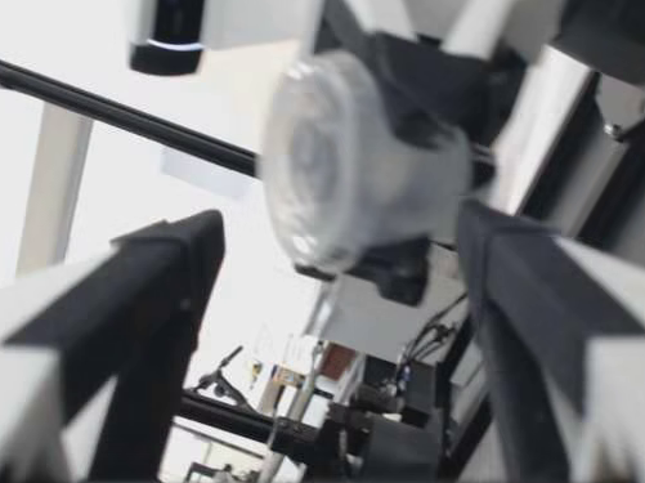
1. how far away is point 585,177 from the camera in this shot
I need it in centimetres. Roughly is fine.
Somewhere near 73 cm.
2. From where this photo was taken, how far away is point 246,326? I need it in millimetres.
That's 4287 mm.
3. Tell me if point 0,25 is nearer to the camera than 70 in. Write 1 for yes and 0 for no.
0
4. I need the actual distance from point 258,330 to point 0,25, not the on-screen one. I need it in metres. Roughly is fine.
About 1.92 m apart.
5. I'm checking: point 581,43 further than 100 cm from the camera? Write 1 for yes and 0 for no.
0
